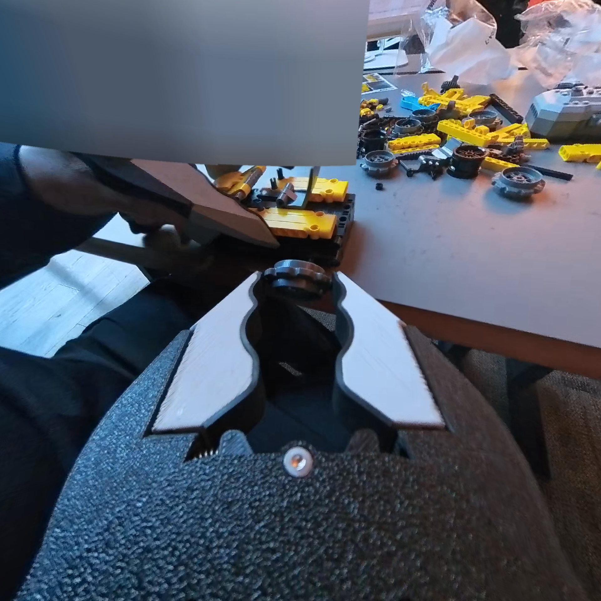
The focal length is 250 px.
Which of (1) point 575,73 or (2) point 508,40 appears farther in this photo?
(2) point 508,40

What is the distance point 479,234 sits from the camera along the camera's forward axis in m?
0.204

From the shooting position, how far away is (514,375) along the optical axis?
2.409 ft

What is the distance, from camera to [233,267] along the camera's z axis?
21.2cm

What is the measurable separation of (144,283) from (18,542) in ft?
4.122

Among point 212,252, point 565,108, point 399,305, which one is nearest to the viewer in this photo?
point 399,305

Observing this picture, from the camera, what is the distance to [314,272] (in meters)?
0.131

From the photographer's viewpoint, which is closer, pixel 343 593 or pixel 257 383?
pixel 343 593

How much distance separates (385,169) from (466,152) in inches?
3.11

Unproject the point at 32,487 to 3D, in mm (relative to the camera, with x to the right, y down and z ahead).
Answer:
(-136, 95, 128)

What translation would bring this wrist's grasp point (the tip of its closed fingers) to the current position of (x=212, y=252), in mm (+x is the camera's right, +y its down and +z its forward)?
(-78, -28, 72)

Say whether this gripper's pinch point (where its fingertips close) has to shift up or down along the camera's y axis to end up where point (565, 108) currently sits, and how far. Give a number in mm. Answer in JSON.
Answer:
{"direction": "up", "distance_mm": 181}

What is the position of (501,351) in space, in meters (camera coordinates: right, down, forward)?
(0.133, 0.034, 0.166)

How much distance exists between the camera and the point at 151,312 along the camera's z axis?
31.2 cm

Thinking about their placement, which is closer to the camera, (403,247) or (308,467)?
(308,467)

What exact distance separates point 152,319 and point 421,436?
1.052ft

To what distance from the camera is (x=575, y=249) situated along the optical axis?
184 mm

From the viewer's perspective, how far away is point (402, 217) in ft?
0.747

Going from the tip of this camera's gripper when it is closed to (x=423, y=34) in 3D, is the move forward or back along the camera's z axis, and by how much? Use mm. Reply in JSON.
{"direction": "forward", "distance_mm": 259}

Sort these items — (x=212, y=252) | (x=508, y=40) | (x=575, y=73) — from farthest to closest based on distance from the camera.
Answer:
(x=508, y=40)
(x=575, y=73)
(x=212, y=252)

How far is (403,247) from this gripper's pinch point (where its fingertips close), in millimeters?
103

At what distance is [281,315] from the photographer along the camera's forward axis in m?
0.271

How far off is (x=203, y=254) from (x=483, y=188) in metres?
0.270

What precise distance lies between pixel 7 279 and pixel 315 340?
1.013 ft

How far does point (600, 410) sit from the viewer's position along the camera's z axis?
694mm

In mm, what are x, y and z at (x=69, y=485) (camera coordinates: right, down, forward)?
(-48, 38, 52)

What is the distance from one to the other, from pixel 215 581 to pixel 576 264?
256 millimetres
